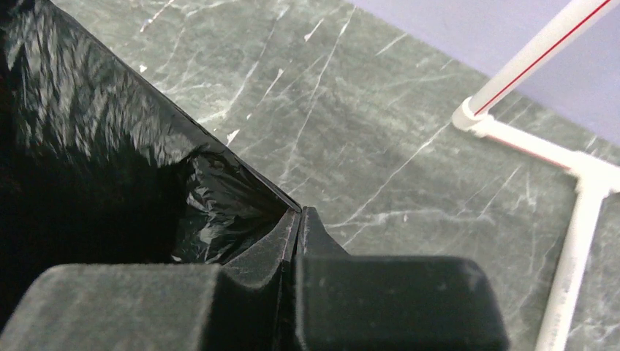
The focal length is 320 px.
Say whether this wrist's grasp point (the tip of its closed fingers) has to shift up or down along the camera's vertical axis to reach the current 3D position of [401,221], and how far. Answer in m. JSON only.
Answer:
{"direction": "down", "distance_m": 0.044}

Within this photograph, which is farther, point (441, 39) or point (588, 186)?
point (441, 39)

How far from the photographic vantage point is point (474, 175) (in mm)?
435

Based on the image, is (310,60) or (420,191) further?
(310,60)

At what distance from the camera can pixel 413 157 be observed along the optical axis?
1.447 feet

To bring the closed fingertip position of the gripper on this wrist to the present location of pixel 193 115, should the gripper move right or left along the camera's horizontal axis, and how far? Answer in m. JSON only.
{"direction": "left", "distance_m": 0.170}

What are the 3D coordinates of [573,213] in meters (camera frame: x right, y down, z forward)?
(0.337, 0.051, 0.410)

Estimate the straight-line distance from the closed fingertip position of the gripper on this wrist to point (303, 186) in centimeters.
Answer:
28.0

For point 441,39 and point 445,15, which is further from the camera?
point 441,39

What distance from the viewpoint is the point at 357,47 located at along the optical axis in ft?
1.591

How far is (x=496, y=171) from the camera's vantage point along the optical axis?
1.434ft

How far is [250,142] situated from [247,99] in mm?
67

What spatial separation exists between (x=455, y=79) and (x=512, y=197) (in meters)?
0.188

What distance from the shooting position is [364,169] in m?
0.436

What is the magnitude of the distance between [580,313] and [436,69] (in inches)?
14.73

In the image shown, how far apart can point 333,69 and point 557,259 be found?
0.399 m

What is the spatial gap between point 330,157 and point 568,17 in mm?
281

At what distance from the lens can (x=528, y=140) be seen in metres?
0.427

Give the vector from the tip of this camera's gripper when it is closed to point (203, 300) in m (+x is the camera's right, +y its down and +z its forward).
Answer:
(-0.005, -0.006, -0.118)

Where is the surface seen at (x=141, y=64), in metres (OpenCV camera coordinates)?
(-0.262, -0.164, 0.473)

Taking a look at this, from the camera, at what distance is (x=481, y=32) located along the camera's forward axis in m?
0.428

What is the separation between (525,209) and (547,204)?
1.27 inches

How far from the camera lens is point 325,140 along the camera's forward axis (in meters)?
0.446

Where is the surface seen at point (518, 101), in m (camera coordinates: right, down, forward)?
(0.299, -0.108, 0.465)

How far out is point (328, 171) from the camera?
43.5 cm
